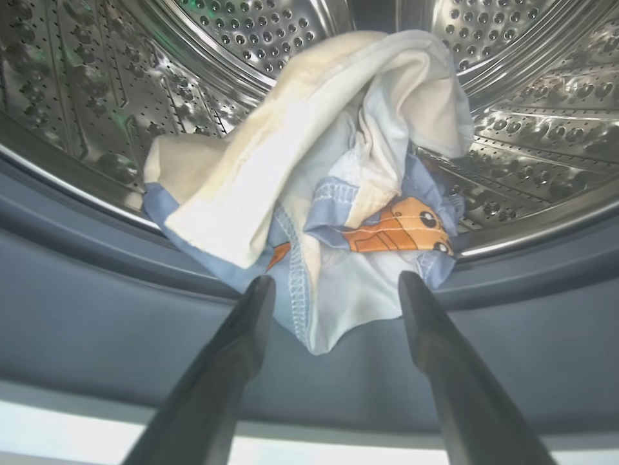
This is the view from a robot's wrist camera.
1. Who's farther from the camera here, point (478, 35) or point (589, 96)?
point (478, 35)
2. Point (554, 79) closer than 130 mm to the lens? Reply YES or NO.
NO
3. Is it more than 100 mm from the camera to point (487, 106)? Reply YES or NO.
YES
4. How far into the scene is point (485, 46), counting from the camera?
about 283 mm
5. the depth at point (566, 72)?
about 247 mm
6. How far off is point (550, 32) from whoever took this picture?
about 250 mm
